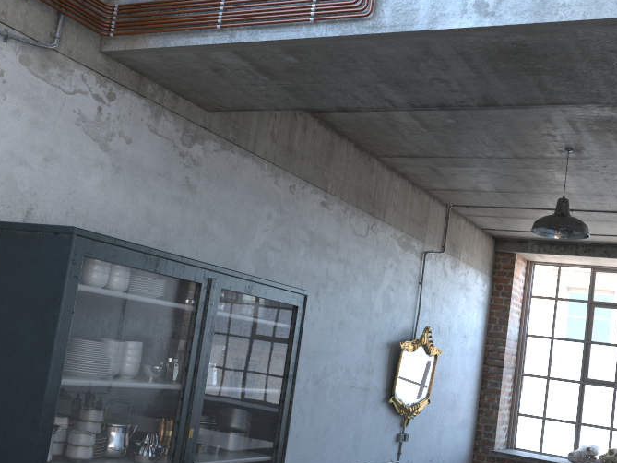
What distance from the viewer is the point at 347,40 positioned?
414 cm

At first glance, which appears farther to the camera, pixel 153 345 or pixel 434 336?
pixel 434 336

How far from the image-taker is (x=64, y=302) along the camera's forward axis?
13.0 feet

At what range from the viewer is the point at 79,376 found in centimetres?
409

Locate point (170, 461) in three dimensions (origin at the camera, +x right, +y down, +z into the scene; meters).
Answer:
(-0.80, 1.33, 4.74)

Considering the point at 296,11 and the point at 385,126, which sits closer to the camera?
the point at 296,11

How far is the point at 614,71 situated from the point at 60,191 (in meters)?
3.04

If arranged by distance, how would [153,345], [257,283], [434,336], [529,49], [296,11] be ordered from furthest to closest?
[434,336] > [257,283] > [153,345] > [296,11] > [529,49]

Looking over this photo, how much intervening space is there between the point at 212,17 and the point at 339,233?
3498mm

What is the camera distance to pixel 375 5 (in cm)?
403

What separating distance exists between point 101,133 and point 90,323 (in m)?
1.32

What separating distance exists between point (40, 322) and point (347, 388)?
4.49 metres

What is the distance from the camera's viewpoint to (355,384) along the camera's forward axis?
8133mm

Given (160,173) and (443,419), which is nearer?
(160,173)

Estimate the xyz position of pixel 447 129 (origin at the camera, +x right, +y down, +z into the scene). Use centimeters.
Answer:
(120, -88, 701)

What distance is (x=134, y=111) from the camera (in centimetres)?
517

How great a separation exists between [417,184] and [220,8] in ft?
16.9

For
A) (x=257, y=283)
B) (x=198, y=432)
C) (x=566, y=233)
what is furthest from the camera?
(x=566, y=233)

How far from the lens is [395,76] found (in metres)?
4.54

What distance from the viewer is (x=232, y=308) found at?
5.22 m

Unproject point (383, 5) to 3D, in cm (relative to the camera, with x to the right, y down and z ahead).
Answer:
(37, -110, 401)

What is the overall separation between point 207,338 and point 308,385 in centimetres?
252

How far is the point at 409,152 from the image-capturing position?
7.95 metres
